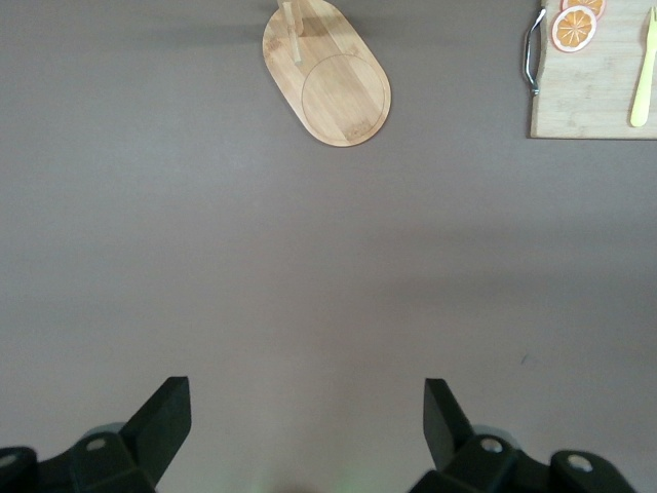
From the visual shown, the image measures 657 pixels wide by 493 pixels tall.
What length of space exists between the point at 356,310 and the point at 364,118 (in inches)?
11.59

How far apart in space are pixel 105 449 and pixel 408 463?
68.3 centimetres

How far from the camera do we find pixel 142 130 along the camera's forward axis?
1.949ft

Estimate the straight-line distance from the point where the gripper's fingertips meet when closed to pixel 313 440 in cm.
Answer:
57.4

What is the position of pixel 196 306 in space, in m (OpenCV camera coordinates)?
(-0.217, 0.089, 0.638)

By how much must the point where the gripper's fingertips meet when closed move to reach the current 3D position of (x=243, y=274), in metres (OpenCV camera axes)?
(-0.129, -0.025, 0.465)

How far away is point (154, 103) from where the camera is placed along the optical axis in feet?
1.928

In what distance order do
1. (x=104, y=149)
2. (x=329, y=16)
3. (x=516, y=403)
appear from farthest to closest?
1. (x=516, y=403)
2. (x=104, y=149)
3. (x=329, y=16)

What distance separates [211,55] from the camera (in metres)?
0.577

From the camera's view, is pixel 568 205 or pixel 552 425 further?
pixel 552 425

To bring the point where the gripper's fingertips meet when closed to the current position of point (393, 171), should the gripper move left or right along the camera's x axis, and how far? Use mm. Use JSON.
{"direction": "right", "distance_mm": 104}

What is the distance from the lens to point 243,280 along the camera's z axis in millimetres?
631

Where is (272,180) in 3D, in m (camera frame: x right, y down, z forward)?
(-0.090, -0.107, 0.605)

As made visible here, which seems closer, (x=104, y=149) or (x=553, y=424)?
(x=104, y=149)

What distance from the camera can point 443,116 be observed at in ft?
1.932

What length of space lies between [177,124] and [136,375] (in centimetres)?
41.2

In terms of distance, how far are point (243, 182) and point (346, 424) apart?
0.434 metres

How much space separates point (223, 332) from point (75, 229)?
0.922 feet

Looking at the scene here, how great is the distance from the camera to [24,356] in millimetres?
653

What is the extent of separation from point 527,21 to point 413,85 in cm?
18.4

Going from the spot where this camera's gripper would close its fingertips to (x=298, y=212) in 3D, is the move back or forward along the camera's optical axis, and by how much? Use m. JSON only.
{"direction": "forward", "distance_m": 0.448}

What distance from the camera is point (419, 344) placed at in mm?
647

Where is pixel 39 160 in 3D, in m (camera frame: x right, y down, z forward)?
(-0.446, -0.138, 0.601)

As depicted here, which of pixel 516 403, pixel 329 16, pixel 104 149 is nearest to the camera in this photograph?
pixel 329 16

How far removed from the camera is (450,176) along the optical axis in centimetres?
60.3

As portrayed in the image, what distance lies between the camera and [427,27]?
1.866ft
